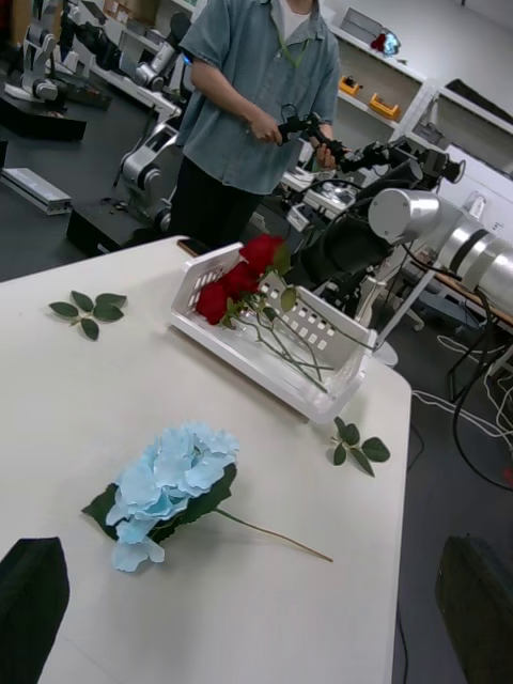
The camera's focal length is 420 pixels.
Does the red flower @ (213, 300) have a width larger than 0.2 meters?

No

